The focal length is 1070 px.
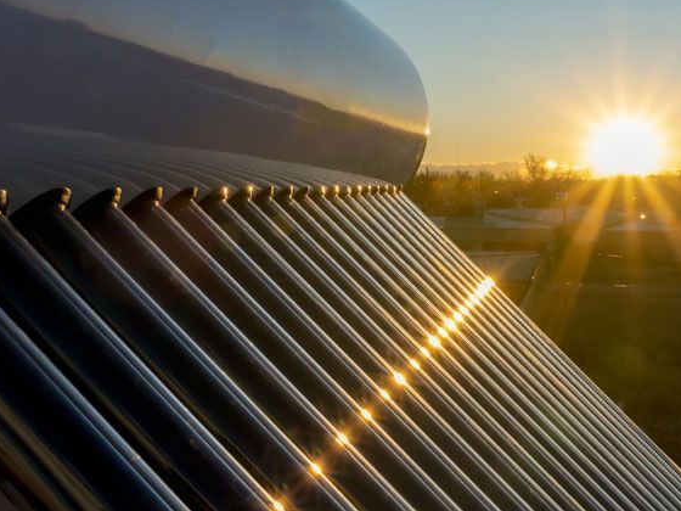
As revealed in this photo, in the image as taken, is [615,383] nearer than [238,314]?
No

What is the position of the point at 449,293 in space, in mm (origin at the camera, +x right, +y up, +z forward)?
(427, -151, 4233)

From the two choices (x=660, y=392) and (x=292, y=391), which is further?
(x=660, y=392)

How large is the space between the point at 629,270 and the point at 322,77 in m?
45.0

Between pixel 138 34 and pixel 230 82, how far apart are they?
50cm

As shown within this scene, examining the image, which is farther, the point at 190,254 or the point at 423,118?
the point at 423,118

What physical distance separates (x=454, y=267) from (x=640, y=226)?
180 feet

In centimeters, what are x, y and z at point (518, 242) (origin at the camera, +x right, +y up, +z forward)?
(755, 54, 4588)

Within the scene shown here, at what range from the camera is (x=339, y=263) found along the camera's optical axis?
3.22m

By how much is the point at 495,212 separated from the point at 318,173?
188ft

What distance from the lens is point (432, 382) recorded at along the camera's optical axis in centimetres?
280

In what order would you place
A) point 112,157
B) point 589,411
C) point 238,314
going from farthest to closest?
1. point 589,411
2. point 238,314
3. point 112,157

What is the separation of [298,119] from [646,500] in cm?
170

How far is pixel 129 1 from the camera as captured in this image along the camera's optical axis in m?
1.63

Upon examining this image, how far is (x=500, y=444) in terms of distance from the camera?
2.75 m

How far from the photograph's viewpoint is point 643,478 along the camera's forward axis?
3.85m

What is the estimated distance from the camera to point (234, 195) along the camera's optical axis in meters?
2.77

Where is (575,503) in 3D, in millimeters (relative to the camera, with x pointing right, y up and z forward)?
(605, -637, 2773)

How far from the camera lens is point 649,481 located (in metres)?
3.91

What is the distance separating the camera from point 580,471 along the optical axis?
3129mm

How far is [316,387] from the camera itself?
2.05m

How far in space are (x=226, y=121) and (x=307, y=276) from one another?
24.9 inches

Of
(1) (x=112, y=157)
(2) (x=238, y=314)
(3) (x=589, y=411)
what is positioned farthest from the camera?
(3) (x=589, y=411)
